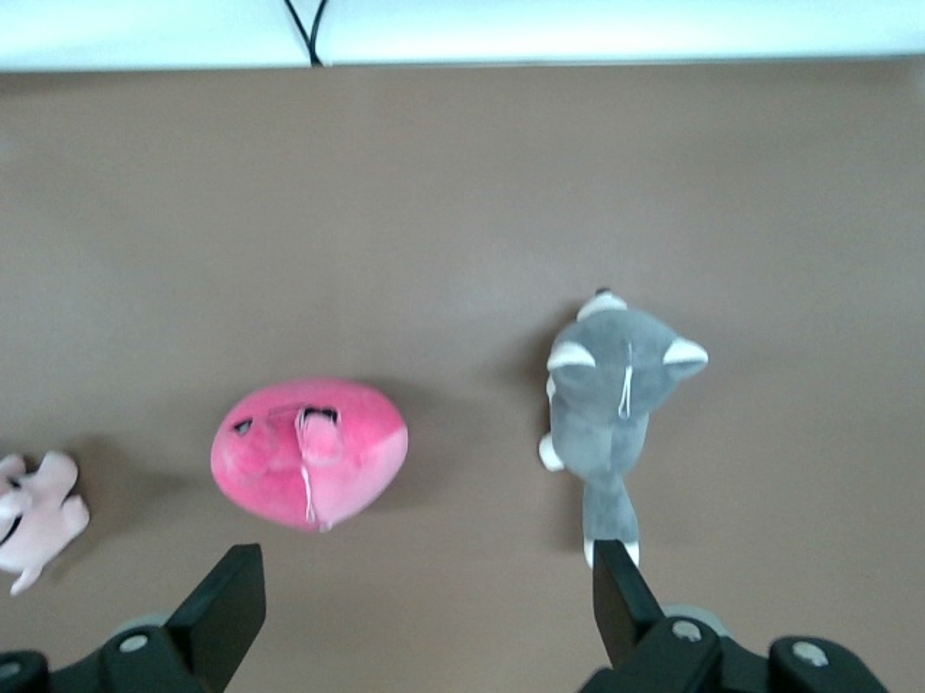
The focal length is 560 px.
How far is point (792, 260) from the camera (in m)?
0.64
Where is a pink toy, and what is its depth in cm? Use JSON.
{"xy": [307, 451], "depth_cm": 45.3}
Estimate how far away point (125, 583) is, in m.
0.64
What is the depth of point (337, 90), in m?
0.63
